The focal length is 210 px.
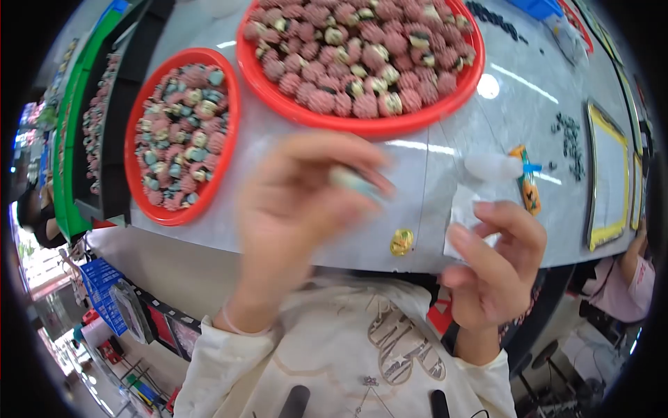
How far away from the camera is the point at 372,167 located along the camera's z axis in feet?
0.347

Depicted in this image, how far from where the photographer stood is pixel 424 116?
14.2 cm

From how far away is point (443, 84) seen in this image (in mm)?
134

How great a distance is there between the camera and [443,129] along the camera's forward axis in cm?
16.9

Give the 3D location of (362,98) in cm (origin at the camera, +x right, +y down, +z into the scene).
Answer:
(1.9, -8.3, 14.7)

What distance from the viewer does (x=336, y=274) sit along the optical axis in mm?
338

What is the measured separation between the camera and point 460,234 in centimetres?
9.2

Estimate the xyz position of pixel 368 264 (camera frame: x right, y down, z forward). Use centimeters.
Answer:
(2.9, 5.3, 19.4)

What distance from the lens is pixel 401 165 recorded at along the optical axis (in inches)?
6.91

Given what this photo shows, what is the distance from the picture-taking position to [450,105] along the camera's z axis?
138 mm

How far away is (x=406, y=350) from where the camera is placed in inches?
7.39
